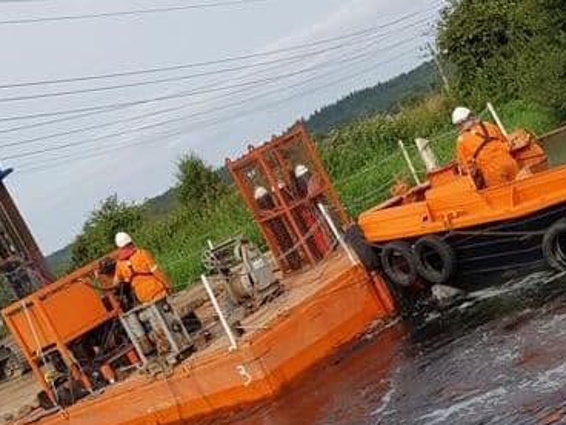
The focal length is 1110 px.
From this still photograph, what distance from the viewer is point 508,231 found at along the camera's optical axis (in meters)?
13.9

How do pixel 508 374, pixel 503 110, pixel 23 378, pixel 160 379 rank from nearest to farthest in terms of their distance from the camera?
pixel 508 374, pixel 160 379, pixel 23 378, pixel 503 110

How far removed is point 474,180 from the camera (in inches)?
553

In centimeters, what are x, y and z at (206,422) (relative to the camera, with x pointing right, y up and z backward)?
(-94, -261, -1371)

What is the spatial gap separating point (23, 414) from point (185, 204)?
828 inches

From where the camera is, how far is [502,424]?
887 centimetres

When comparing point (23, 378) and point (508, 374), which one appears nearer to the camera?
point (508, 374)

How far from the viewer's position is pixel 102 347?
16972 millimetres

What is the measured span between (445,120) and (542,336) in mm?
19861

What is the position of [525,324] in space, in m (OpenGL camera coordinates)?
(2.60, -1.20, -11.83)

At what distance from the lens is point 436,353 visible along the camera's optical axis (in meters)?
12.3

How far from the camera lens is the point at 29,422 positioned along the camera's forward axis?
16174 mm

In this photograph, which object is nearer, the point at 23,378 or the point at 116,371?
the point at 116,371

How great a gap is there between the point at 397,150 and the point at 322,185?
12087 mm

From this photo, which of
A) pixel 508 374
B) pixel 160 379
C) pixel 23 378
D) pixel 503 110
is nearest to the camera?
pixel 508 374

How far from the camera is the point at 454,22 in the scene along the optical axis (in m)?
33.2

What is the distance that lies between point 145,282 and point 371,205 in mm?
9674

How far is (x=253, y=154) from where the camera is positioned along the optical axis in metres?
17.1

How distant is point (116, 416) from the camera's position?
1501cm

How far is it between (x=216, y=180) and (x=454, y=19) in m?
9.89

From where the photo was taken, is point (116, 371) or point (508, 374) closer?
point (508, 374)

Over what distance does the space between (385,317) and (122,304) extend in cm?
379

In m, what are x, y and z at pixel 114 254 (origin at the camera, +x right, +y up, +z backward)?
(-2.29, -0.58, -15.13)
